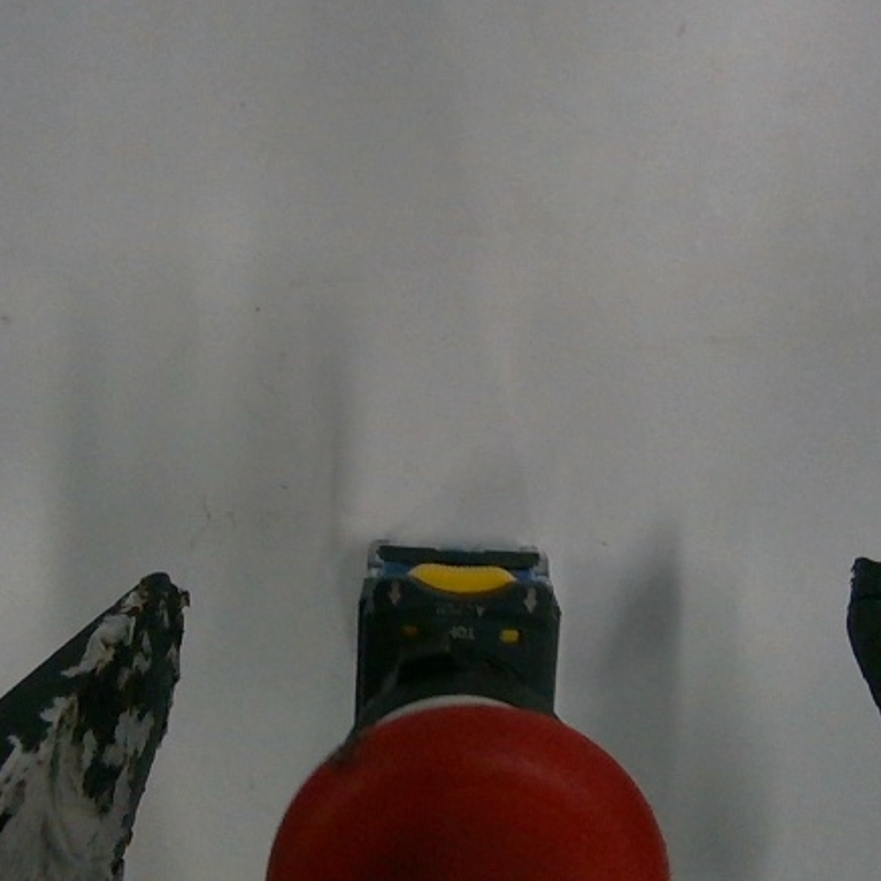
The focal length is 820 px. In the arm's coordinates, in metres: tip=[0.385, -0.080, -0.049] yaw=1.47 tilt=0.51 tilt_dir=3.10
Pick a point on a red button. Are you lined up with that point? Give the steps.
Red button: at (465, 811)
Going straight down, the gripper lands at: (514, 550)
Offset right in the picture ≈ -0.007 m
Offset up in the picture ≈ -0.012 m
Picture right, in the arm's axes = (cos(yaw), sin(yaw)) = (cos(1.47), sin(1.47)) = (0.101, 0.995)
Picture up, in the arm's axes = (-sin(yaw), cos(yaw)) = (-0.995, 0.101)
Move = offset right × picture right + offset up × picture up = -0.007 × (0.101, 0.995) + (-0.012) × (-0.995, 0.101) = (0.011, -0.008) m
New position = tip + move = (0.385, -0.080) + (0.011, -0.008) = (0.396, -0.088) m
Length of the move = √(0.011² + (-0.008)²) = 0.014 m
Lined up (within 0.02 m)? 0.014 < 0.02, so yes
